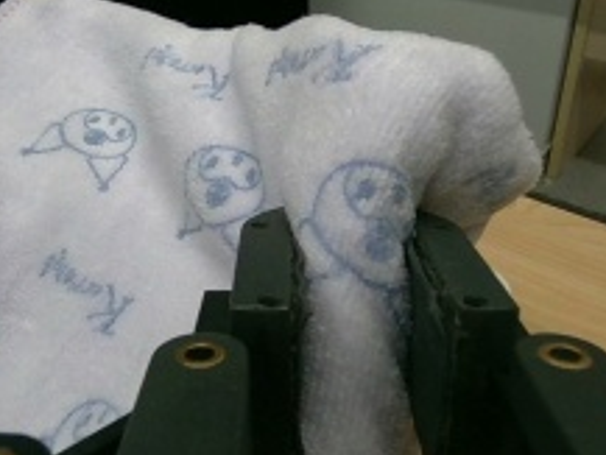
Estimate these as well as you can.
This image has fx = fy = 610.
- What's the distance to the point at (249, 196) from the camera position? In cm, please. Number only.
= 11.7
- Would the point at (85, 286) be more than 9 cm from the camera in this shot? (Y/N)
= Y
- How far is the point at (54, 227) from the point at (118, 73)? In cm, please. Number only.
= 5.4
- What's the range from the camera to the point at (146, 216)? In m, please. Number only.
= 0.123
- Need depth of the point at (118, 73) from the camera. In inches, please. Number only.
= 6.3
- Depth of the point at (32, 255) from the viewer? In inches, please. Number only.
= 4.7
